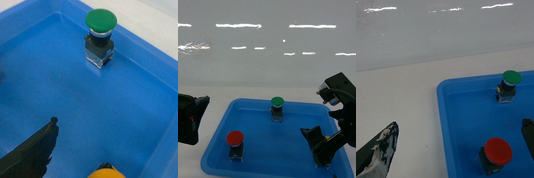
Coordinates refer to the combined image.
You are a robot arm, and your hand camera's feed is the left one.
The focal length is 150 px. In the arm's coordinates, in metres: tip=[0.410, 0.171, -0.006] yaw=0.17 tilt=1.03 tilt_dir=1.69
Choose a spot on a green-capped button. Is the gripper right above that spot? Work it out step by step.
Green-capped button: pixel (101, 19)
Spot straight below the gripper: (107, 147)
Gap right in the picture ≈ -0.015 m
Gap up in the picture ≈ 0.128 m
Picture right, in the arm's axes = (cos(yaw), sin(yaw)) = (cos(0.17), sin(0.17)) = (0.986, 0.169)
Picture up, in the arm's axes = (-sin(yaw), cos(yaw)) = (-0.169, 0.986)
Move = gap right * picture right + gap up * picture up = -0.015 * (0.986, 0.169) + 0.128 * (-0.169, 0.986) = (-0.036, 0.124) m
Goal = tip + move = (0.410, 0.171) + (-0.036, 0.124) = (0.374, 0.295) m
Length of the move = sqrt((-0.036)^2 + 0.124^2) = 0.129 m
Lined up (within 0.02 m)? 0.129 >= 0.02, so no
